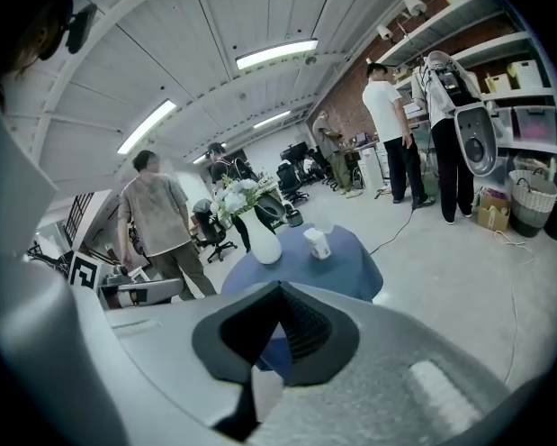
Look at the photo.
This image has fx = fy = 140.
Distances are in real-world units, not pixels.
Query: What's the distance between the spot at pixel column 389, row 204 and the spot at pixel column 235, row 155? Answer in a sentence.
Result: The spot at pixel column 389, row 204 and the spot at pixel column 235, row 155 sit about 4.81 m from each other.
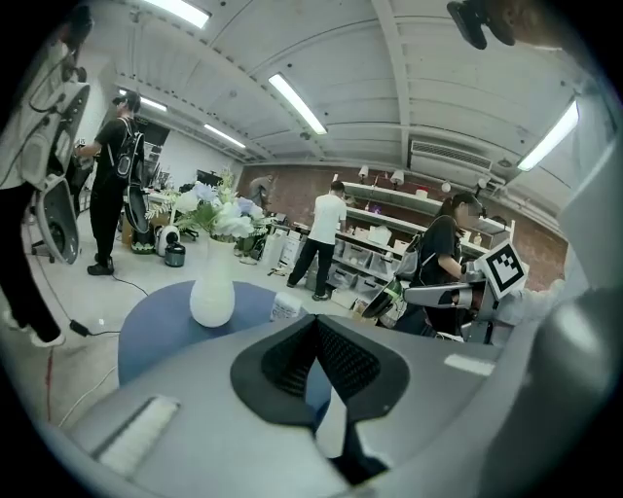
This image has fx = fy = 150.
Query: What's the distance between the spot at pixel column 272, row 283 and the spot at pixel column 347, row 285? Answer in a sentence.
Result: The spot at pixel column 272, row 283 and the spot at pixel column 347, row 285 sit about 1.12 m from each other.
